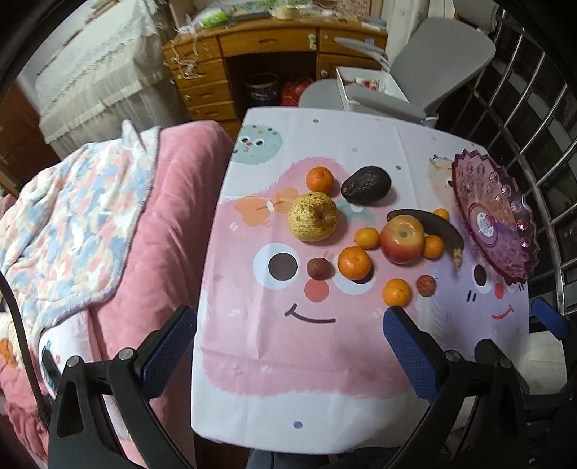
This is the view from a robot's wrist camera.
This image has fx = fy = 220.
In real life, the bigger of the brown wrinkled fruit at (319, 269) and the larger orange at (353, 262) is the larger orange.
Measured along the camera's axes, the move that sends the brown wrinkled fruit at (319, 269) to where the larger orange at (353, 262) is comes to 0.043 m to the right, 0.009 m up and 0.011 m back.
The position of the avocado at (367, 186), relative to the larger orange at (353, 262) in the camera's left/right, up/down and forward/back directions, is 0.032 m to the right, 0.109 m up and 0.026 m forward.
